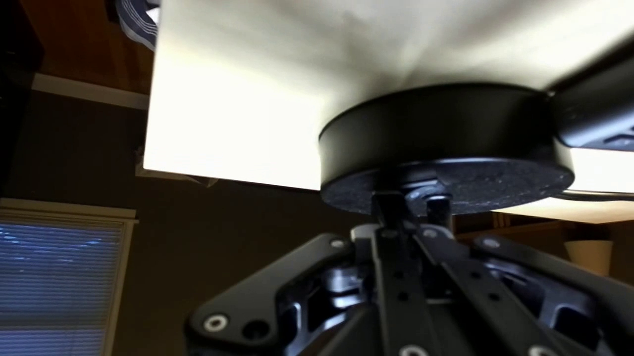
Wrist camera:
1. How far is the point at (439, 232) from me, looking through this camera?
12.8 cm
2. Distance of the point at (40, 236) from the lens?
188.0 cm
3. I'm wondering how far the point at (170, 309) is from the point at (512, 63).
230.6 cm
